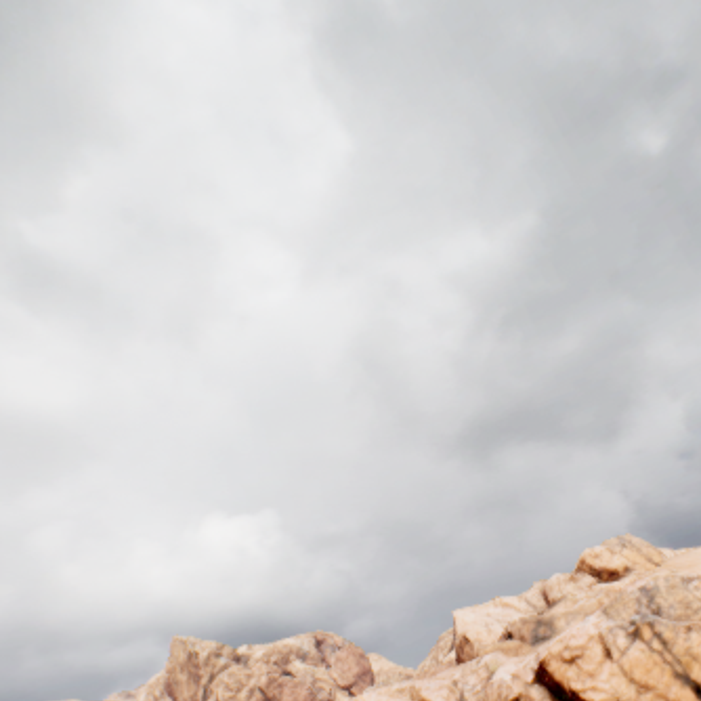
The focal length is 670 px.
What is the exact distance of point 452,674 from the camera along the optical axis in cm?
7102

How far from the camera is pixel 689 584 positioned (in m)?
61.2

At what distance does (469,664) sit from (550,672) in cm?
1482

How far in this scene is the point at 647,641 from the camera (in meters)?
57.0

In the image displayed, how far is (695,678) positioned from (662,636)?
456cm

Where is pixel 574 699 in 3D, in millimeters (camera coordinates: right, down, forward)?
(20905, 33091, 57020)

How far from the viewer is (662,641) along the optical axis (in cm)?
5655

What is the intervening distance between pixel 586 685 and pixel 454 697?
56.4 feet

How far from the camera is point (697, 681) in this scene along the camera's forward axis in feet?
177

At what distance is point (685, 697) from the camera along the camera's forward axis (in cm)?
5347

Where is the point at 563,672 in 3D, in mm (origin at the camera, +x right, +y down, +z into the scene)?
(20339, 31126, 58560)

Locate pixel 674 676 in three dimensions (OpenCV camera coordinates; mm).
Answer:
(29739, 30348, 54542)

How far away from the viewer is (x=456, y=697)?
6831cm

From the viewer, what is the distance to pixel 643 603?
60.5m

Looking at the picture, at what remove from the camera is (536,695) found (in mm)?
59919
